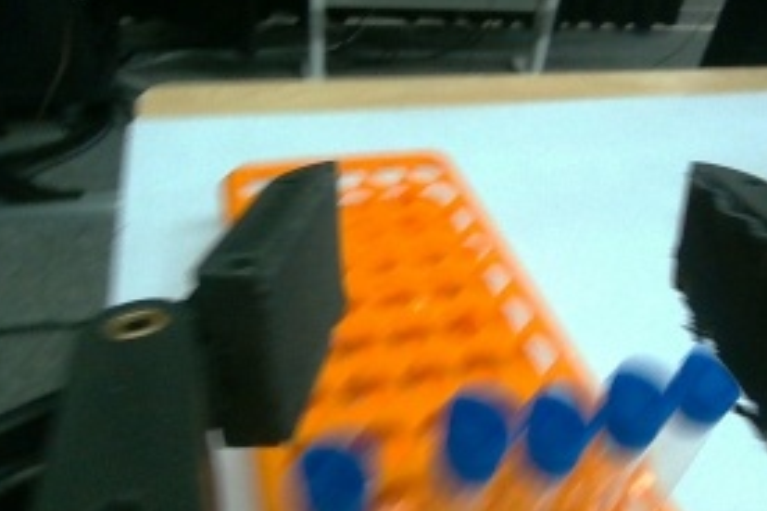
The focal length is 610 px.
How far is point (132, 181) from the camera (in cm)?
37.4
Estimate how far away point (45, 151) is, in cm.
135.5
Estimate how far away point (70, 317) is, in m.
1.043
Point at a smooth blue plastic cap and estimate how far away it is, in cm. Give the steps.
Pixel: (479, 423)
Edges: (446, 440), (507, 440)
Span in the image = 507 − 446 = 61 px
Physical span ≈ 1.4 cm
Distance = focal length × physical span ÷ span in the image = 610 × 1.4 ÷ 61 = 14.0 cm
